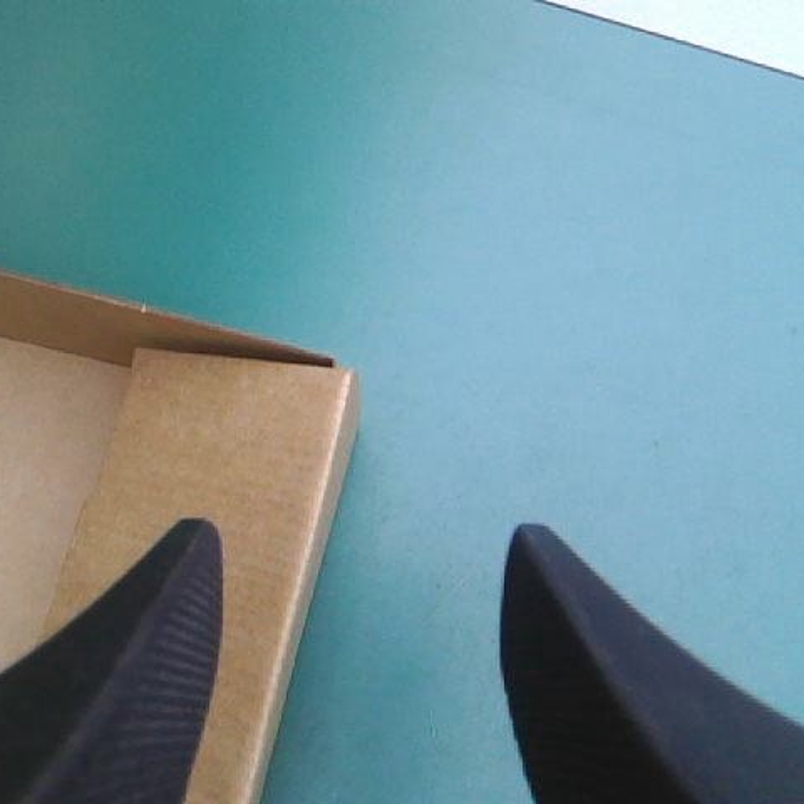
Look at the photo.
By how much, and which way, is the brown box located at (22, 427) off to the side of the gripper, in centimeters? Left 14.9 cm.
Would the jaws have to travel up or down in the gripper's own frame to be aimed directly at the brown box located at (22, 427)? Down.
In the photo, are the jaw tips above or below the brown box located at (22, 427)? Below.
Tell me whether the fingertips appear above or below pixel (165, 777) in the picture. Above.
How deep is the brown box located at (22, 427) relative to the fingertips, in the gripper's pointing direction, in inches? 9.2 in.
